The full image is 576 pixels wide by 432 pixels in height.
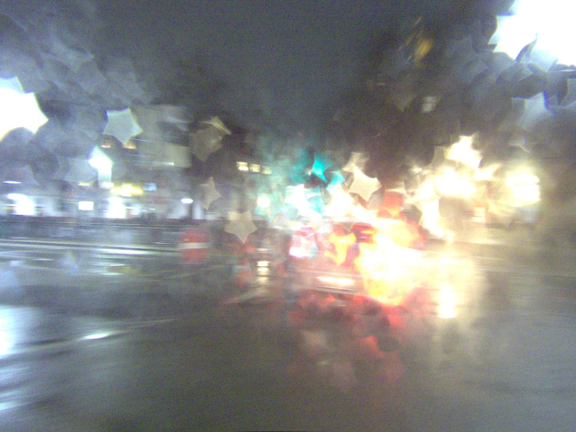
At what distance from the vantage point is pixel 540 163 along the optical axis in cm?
2259

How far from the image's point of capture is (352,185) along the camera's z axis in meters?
31.3

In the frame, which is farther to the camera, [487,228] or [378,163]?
[378,163]

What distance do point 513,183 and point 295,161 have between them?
17294 millimetres

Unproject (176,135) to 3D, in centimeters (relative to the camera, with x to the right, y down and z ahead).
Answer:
(-203, -141, 640)

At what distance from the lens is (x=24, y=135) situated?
4889cm

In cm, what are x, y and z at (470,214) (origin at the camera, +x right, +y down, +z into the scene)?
(1242, -13, 2458)

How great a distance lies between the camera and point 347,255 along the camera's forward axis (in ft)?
15.4

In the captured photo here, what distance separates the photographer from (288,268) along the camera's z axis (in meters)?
5.13

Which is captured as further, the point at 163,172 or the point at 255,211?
the point at 255,211

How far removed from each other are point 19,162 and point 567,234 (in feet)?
200

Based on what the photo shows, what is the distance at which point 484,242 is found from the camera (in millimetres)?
23012

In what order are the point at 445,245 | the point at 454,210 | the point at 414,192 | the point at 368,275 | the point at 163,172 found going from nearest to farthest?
the point at 368,275 < the point at 163,172 < the point at 445,245 < the point at 454,210 < the point at 414,192

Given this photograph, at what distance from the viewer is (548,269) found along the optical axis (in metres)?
11.2

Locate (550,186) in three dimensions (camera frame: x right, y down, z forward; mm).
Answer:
(16096, -1740, 22368)

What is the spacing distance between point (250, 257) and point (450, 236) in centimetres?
1893

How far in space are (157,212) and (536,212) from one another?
24003 millimetres

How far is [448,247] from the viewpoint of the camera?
20094mm

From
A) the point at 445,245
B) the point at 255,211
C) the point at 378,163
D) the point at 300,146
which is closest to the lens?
the point at 300,146

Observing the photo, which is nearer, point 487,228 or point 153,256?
point 153,256

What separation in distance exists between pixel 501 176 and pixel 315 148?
14.9 m

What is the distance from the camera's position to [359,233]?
16.0 feet

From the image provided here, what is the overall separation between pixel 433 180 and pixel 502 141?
615cm
